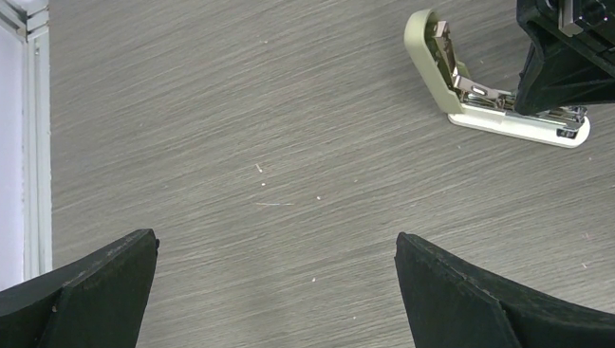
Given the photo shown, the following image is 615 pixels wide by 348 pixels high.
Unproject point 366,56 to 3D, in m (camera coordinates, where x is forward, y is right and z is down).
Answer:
(0.410, 0.057, -0.115)

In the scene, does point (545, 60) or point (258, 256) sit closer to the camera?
point (545, 60)

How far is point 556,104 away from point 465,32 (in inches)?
5.31

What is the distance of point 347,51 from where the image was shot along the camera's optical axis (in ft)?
1.37

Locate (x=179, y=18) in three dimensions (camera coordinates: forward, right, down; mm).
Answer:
(484, -153, -185)

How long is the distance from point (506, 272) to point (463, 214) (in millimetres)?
54

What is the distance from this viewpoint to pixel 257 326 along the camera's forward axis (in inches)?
13.59

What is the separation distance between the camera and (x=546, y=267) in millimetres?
315

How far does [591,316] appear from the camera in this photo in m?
0.07

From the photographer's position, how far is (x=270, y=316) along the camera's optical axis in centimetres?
34.6

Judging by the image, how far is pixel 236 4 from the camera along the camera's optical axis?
1.545ft

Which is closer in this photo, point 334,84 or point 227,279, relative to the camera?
point 227,279

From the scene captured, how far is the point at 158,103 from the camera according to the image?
449 mm

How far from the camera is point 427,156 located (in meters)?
0.36

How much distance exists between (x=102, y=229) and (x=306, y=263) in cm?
22.1

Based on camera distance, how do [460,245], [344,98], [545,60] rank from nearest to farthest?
[545,60] → [460,245] → [344,98]

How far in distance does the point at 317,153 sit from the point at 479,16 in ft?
0.65

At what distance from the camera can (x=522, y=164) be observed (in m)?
0.34

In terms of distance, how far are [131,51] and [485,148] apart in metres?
0.41

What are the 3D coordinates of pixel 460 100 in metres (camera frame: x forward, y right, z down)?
(0.336, 0.121, -0.058)

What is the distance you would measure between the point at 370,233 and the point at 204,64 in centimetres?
26.1

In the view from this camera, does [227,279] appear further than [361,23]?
No

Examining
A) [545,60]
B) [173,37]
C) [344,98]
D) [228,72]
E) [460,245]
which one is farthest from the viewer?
[173,37]
